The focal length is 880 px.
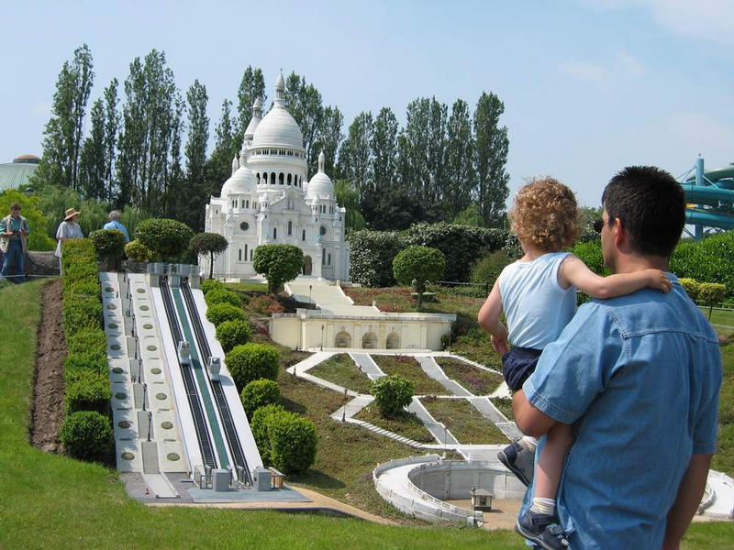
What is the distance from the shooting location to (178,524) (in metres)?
11.9

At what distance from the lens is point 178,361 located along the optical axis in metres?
29.5

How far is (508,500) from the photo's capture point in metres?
27.0

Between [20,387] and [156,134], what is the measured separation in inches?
1928

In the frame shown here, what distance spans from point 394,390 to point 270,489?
524 inches

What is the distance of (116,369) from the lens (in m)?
28.0

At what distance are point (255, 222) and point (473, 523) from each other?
51020mm

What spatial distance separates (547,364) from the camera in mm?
4043

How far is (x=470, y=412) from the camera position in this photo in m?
35.2

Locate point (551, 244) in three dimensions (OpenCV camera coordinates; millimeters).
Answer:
(1186, -197, 5617)

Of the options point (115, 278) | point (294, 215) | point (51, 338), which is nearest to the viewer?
point (51, 338)

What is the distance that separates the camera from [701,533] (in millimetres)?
14086

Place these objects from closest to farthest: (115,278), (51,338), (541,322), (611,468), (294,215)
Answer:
(611,468) < (541,322) < (51,338) < (115,278) < (294,215)

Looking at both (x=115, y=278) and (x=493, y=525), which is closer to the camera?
(x=493, y=525)

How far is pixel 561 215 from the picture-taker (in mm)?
5625

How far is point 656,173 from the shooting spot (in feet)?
14.1

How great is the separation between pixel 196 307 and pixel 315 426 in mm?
9809

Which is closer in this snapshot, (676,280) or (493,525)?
(676,280)

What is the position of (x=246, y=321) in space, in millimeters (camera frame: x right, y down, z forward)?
(-5067, 1946, 36781)

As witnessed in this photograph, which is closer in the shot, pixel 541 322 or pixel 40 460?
pixel 541 322

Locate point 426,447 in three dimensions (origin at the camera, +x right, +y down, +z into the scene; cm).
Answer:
(203, 593, 3002)

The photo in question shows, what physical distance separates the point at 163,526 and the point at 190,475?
36.0 feet

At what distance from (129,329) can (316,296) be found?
2451 cm
